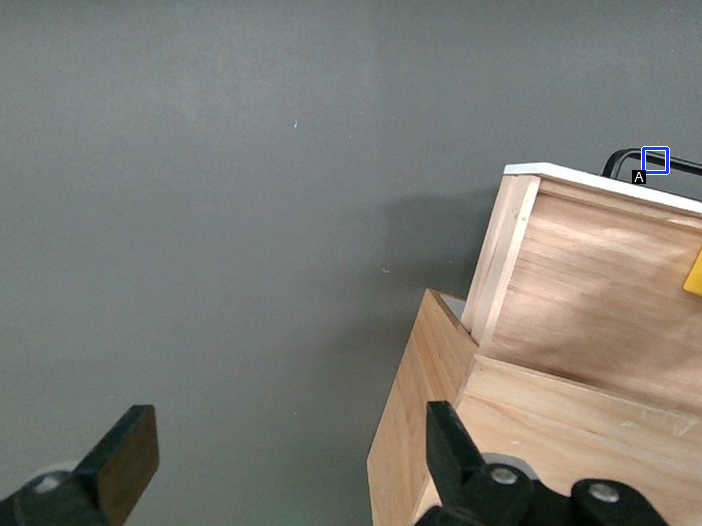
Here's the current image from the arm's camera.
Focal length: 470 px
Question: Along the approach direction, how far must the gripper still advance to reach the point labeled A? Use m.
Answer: ~0.24 metres

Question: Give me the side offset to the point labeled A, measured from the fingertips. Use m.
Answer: 0.30 metres right

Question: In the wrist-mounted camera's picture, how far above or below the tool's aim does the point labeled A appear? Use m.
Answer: 0.13 metres up

